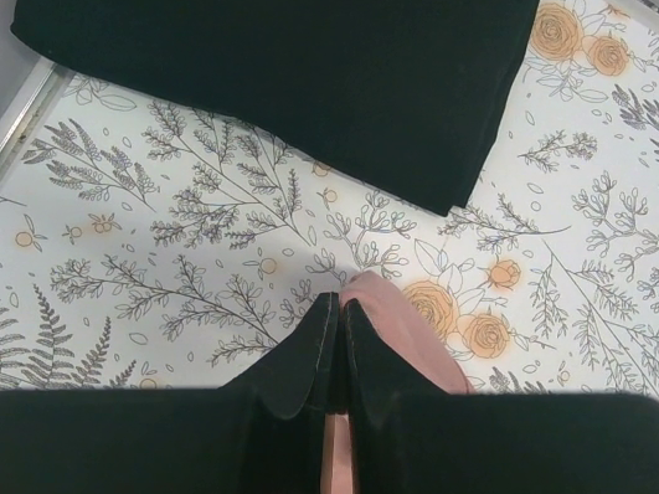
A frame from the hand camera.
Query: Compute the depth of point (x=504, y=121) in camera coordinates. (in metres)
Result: 0.304 m
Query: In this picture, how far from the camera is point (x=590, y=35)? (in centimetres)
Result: 31.4 cm
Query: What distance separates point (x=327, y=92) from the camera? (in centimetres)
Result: 27.2 cm
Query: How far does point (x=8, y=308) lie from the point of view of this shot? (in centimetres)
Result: 26.8 cm
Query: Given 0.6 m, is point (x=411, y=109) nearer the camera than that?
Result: yes
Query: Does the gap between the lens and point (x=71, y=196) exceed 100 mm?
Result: yes
